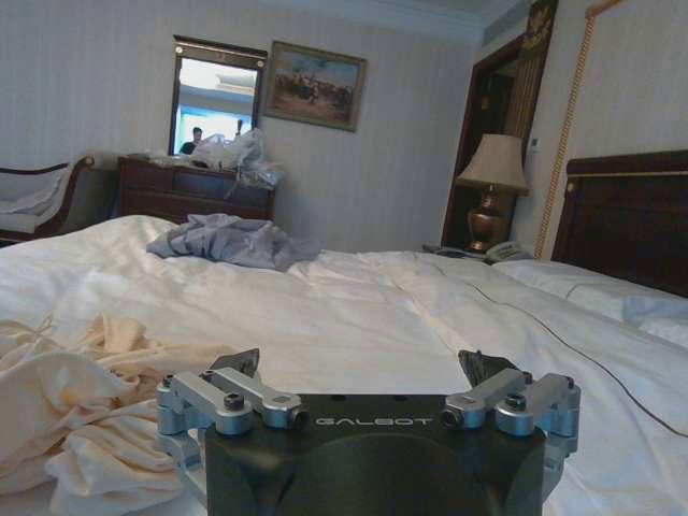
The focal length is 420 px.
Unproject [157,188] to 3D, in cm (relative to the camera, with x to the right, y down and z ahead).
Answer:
(-136.6, -54.6, 315.9)

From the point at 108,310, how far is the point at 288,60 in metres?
3.344

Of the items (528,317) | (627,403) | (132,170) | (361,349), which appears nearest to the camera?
(627,403)

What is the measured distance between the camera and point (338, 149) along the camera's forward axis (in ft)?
12.280

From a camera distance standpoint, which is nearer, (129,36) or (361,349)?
(361,349)

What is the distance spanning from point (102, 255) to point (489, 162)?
213.0 cm

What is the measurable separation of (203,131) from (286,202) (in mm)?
912

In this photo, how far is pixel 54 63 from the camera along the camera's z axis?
3.365m

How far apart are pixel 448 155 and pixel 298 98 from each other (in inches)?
56.83

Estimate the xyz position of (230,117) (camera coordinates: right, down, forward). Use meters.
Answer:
(-0.917, -1.216, 3.556)

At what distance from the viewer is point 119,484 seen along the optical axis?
1.031 feet

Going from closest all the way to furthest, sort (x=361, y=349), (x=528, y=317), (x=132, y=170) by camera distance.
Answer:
(x=361, y=349) → (x=528, y=317) → (x=132, y=170)

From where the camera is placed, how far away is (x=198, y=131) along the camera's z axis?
11.611ft

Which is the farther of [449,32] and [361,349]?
[449,32]

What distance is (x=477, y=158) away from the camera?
2569 mm

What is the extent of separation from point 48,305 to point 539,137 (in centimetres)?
266.8

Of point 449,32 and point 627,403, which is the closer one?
point 627,403

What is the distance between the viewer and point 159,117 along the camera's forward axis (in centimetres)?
352.6

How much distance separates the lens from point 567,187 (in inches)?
83.40

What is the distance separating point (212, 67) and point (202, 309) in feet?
10.640

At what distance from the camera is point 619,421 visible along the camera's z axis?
517mm

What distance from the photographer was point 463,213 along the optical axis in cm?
378.5

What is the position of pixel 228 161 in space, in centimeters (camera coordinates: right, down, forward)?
(-86.3, -77.7, 328.5)
